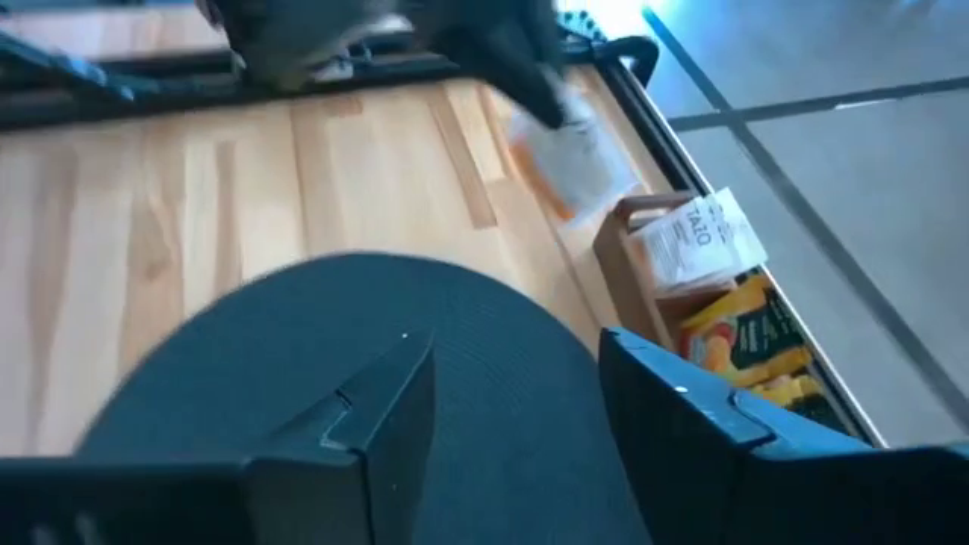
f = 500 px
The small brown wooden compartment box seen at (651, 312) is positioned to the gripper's right.
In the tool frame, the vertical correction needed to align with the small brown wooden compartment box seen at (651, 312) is 10.1 cm down.
